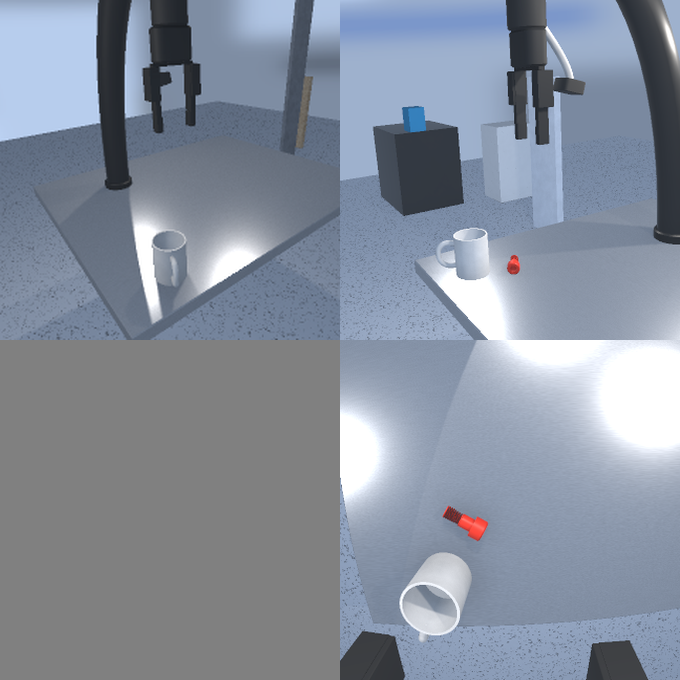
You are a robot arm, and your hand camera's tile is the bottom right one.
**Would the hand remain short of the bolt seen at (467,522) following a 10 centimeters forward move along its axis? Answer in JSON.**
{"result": true}

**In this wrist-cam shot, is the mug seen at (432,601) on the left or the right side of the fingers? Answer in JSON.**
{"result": "left"}

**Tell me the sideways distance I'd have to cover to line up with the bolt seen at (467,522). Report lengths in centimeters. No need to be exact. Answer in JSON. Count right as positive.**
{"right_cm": -5}

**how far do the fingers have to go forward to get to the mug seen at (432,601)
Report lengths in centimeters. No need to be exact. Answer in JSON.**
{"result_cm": 24}

